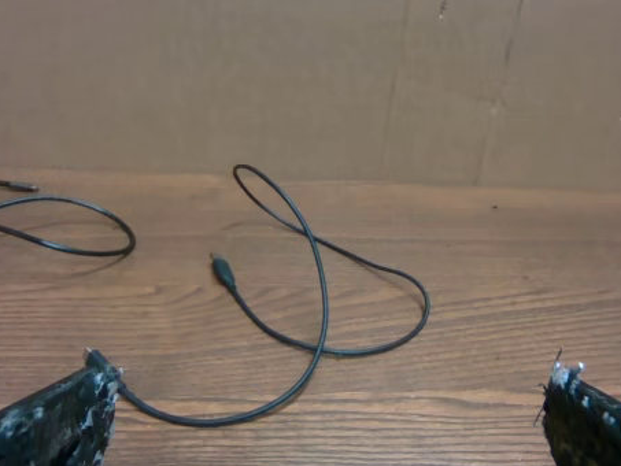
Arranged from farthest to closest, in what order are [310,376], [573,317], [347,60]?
[347,60] > [573,317] > [310,376]

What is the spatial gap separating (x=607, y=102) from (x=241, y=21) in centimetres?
50.5

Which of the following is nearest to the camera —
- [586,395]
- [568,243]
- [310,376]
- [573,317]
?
[586,395]

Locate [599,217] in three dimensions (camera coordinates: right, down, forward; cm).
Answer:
(39.1, -2.1, 57.6)

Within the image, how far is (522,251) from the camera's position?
48.4cm

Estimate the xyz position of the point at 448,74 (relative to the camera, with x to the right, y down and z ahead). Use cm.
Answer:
(18.0, -20.5, 56.8)

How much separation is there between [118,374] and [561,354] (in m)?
0.334

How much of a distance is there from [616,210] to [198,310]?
0.576 metres

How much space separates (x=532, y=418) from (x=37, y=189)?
0.563 meters

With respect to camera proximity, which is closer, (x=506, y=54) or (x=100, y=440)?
(x=100, y=440)

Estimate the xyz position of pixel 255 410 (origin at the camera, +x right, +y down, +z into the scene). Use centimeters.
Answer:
(-3.5, 11.4, 28.6)

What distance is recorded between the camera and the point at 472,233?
51.2 cm

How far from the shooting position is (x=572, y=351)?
13.79 inches

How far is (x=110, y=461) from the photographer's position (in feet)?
0.838

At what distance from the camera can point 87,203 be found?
0.512 metres

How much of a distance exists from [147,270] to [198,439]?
19.0 centimetres

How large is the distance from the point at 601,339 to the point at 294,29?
1.512 feet

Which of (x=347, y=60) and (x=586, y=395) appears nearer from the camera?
(x=586, y=395)

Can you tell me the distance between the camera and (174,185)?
1.897 feet

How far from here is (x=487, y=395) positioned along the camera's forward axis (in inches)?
12.09

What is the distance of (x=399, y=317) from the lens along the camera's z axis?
14.85 inches

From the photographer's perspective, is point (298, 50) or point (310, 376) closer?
point (310, 376)

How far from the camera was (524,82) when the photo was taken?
57.8 centimetres
